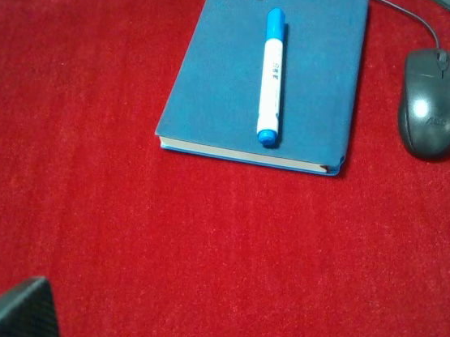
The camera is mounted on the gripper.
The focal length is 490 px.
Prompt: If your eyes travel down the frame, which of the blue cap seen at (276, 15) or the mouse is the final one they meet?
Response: The mouse.

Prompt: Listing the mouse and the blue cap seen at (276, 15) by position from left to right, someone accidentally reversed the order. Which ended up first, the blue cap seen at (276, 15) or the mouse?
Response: The mouse.

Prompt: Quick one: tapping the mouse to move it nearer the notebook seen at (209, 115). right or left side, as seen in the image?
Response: Right.

